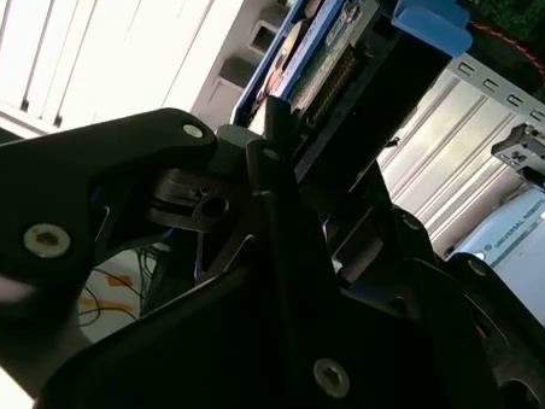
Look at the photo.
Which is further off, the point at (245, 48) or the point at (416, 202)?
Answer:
The point at (416, 202) is further away.
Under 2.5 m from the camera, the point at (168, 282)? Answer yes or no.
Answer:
yes
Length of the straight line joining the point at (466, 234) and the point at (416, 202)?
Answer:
Around 0.086 m.
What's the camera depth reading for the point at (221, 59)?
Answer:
That's 0.490 m.
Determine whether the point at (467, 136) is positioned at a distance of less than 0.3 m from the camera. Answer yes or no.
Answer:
no
